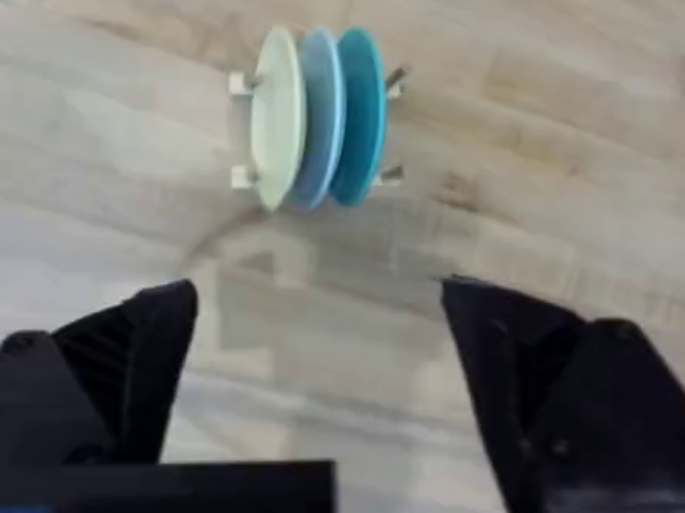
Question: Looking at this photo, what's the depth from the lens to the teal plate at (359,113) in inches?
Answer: About 13.4 inches.

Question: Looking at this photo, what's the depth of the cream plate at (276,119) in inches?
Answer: About 14.0 inches.

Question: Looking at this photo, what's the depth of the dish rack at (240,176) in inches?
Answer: About 16.0 inches.

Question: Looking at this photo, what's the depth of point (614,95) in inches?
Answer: About 18.7 inches.

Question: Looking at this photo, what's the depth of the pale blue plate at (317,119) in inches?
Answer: About 12.8 inches.

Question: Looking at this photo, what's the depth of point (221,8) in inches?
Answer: About 16.2 inches.

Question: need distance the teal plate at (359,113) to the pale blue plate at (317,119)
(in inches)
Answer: About 1.2 inches.

